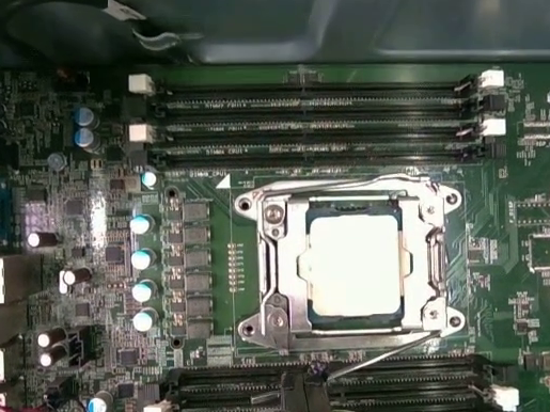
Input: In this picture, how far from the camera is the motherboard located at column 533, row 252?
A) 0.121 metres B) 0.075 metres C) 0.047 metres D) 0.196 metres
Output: D
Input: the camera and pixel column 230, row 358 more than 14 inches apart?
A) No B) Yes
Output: A
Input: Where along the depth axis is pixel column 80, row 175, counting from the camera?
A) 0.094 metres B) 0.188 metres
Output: B
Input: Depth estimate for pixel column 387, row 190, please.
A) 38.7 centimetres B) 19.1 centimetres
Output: B
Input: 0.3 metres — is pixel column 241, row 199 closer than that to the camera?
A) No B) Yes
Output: B
